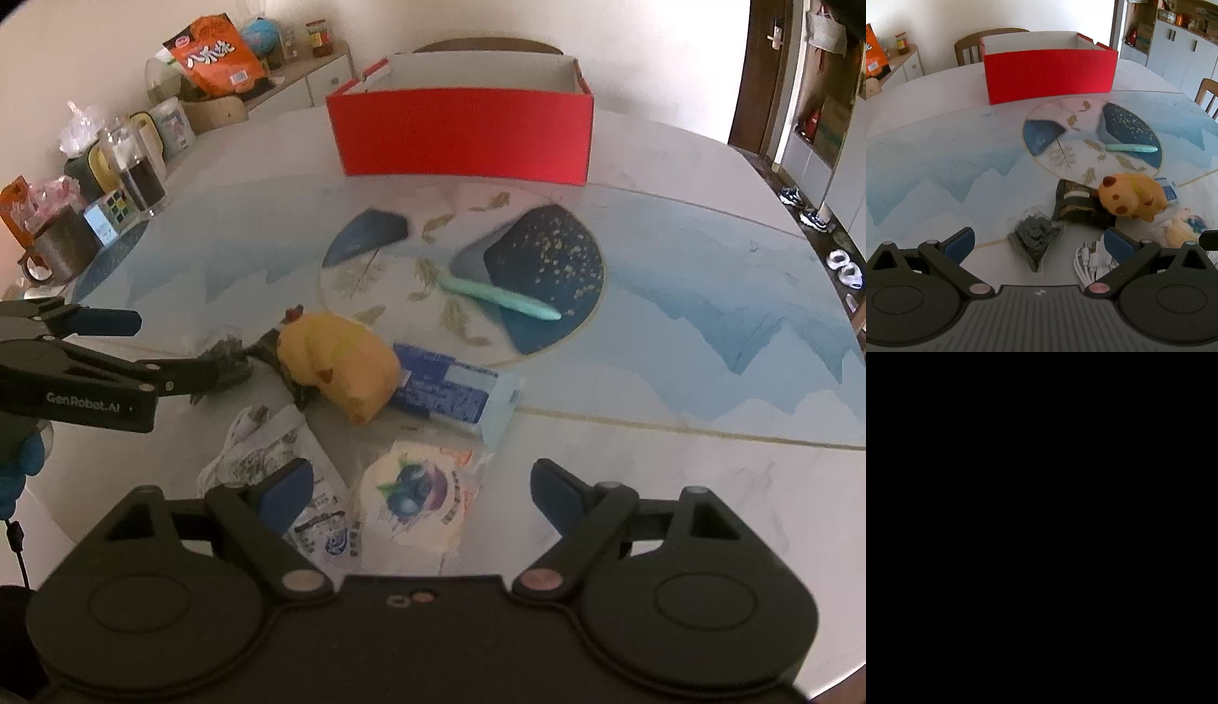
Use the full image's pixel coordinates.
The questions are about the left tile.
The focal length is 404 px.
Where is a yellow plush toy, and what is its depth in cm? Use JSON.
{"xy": [338, 366], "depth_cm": 20.3}
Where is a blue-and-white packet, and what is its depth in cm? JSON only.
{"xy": [452, 390], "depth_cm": 23.4}
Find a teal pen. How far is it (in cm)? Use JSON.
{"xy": [499, 296], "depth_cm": 28.4}
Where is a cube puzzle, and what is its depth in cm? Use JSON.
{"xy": [111, 220], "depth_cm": 47.2}
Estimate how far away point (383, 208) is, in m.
0.384
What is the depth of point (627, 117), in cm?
50.2
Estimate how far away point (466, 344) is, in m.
0.272
